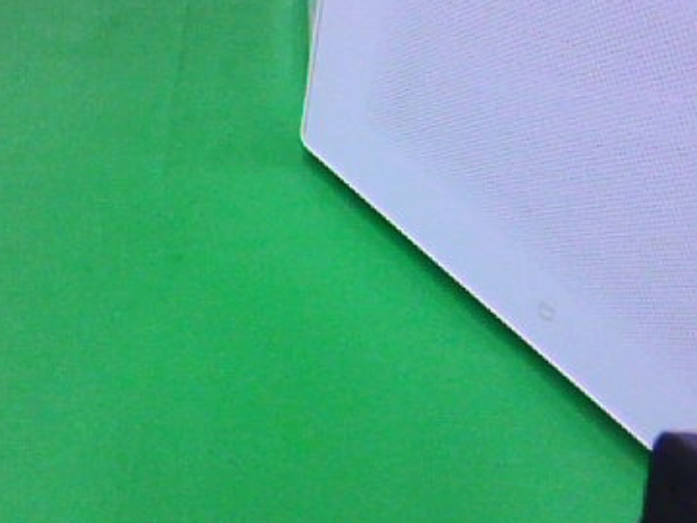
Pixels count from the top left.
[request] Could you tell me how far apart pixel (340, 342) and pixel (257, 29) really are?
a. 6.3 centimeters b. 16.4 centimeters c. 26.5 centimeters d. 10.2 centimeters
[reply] c. 26.5 centimeters
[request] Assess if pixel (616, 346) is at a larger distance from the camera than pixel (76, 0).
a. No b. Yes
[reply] a. No
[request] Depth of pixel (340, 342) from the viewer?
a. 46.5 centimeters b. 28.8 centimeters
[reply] a. 46.5 centimeters
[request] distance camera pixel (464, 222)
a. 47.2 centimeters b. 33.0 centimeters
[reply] a. 47.2 centimeters
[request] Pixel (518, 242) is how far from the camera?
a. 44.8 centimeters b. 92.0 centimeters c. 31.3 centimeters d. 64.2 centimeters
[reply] a. 44.8 centimeters
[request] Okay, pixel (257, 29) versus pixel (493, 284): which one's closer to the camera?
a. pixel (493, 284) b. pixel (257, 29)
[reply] a. pixel (493, 284)
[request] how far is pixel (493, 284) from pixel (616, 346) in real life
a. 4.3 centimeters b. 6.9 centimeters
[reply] b. 6.9 centimeters
